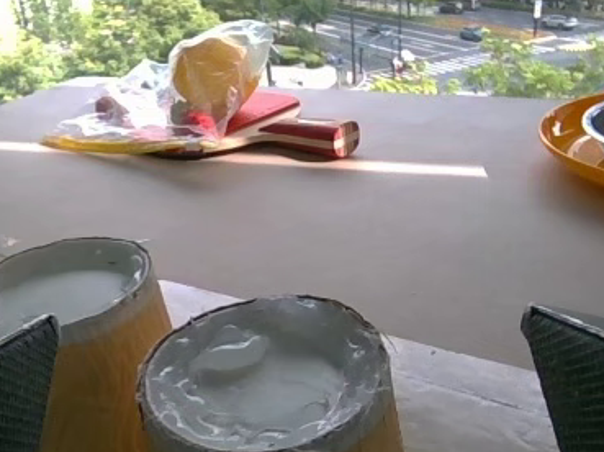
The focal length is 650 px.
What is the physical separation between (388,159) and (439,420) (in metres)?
0.281

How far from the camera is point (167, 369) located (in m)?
0.140

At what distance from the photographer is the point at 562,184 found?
42.2 centimetres

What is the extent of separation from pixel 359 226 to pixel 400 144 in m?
0.149

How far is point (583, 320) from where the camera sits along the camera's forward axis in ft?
0.301

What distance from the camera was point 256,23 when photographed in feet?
1.935

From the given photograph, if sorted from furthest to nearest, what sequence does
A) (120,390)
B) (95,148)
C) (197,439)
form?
(95,148), (120,390), (197,439)

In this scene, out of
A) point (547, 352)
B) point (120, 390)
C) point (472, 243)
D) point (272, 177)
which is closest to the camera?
point (547, 352)

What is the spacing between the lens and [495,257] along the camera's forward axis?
34.5cm

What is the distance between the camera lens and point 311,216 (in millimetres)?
409

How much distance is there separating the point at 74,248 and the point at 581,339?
0.152 meters

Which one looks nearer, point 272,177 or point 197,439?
point 197,439

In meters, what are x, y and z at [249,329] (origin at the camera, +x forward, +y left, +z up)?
(0.152, 0.012, -0.025)

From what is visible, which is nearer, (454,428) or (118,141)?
(454,428)

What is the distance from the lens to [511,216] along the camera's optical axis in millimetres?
386

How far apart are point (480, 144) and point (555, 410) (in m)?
0.420

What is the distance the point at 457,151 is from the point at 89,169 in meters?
0.294

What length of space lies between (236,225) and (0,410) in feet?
1.095

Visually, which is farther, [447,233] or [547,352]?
[447,233]

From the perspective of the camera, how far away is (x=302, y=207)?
0.425 m

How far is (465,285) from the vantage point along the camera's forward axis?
1.059 ft

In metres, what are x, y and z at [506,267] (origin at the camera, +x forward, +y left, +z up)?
(0.335, -0.100, -0.021)

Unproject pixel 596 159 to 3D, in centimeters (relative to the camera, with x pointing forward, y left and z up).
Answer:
(41.9, -17.7, 3.9)
